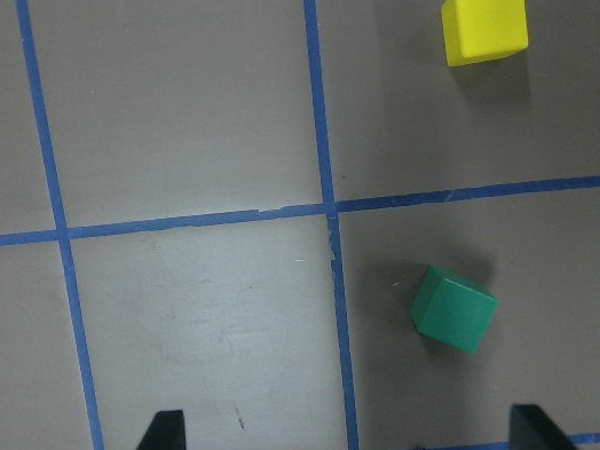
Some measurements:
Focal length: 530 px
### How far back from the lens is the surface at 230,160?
Approximately 45.9 cm.

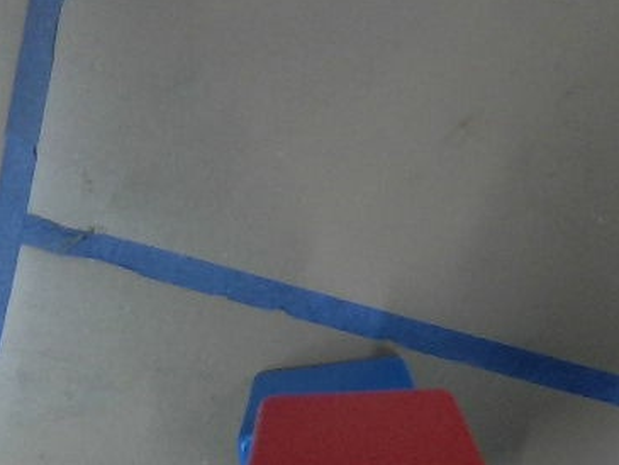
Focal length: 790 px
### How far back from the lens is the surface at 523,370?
Approximately 24.6 cm.

